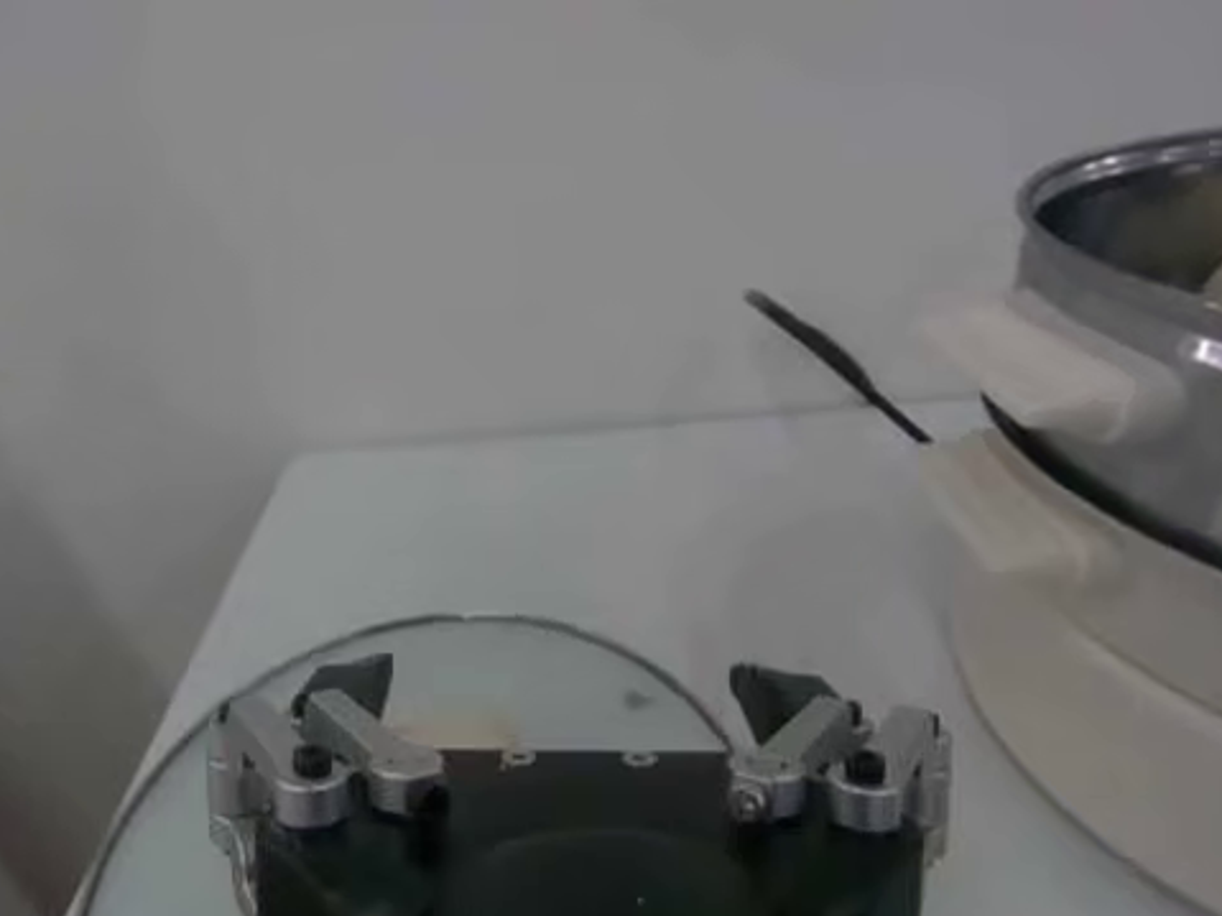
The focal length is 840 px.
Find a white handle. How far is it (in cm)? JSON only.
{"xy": [1085, 389], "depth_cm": 24.3}
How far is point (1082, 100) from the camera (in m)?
0.520
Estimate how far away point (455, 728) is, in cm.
32.4
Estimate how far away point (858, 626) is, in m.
0.433
